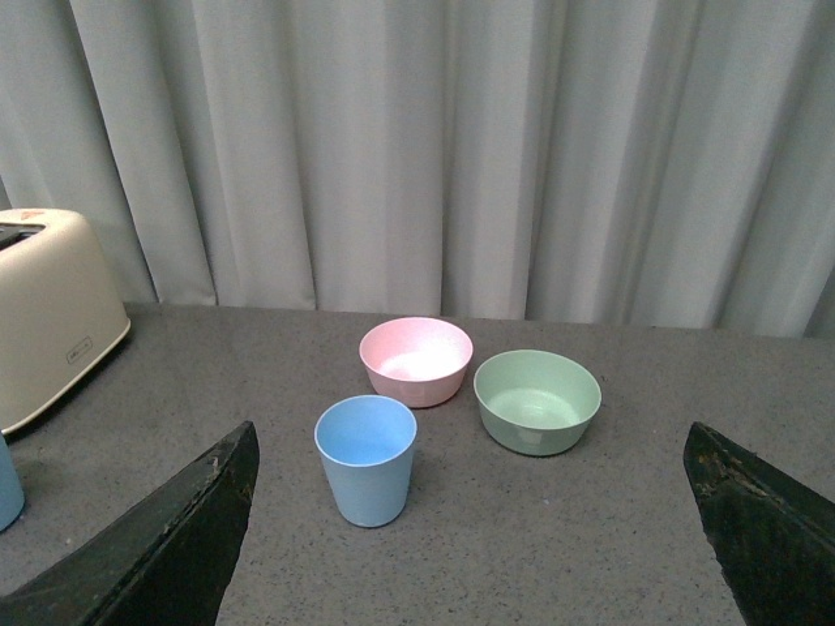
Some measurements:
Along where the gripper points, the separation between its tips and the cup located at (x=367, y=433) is 25.1 cm.
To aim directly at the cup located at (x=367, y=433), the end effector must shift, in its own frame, down.
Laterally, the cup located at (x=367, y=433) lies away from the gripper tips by 5.1 cm to the left.
